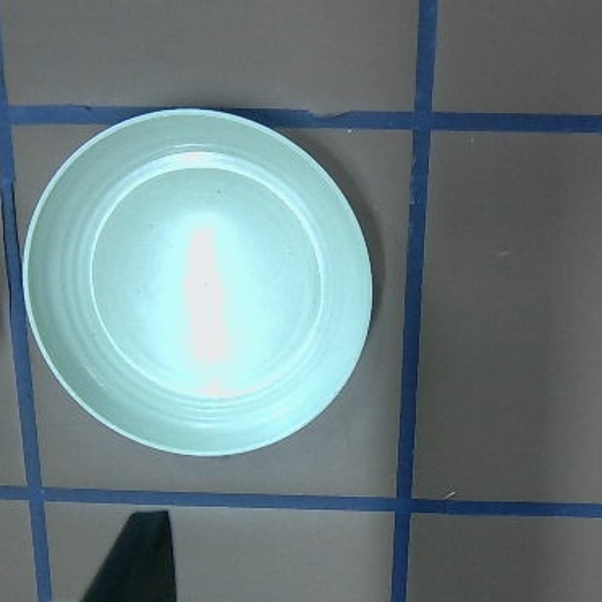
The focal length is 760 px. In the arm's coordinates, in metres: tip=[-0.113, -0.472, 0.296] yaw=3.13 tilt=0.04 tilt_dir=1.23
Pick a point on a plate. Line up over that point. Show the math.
Plate: pixel (196, 269)
Spot straight below the gripper: (382, 283)
Gap right in the image ~ -0.108 m
Gap up in the image ~ 0.011 m
Image right, in the arm's axes = (cos(yaw), sin(yaw)) = (cos(3.13), sin(3.13)) = (-1.000, 0.012)
Image up, in the arm's axes = (-sin(yaw), cos(yaw)) = (-0.012, -1.000)
Move = gap right * image right + gap up * image up = -0.108 * (-1.000, 0.012) + 0.011 * (-0.012, -1.000) = (0.108, -0.012) m
New position = tip + move = (-0.113, -0.472) + (0.108, -0.012) = (-0.005, -0.484) m
Distance to move = sqrt(0.108**2 + (-0.012)**2) = 0.109 m
Lined up already (within 0.02 m)? 0.109 >= 0.02, so no
